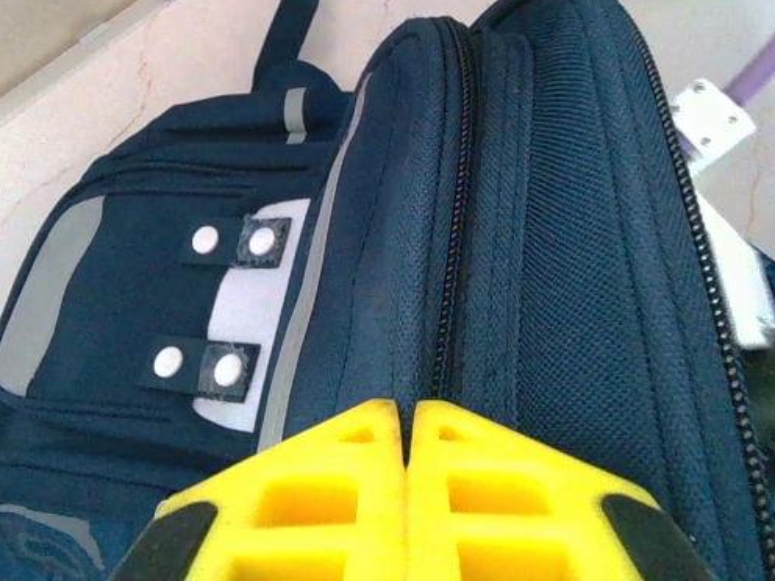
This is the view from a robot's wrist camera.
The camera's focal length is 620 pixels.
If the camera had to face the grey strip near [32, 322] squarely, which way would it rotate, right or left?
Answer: left
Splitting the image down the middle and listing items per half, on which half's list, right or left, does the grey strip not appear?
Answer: right
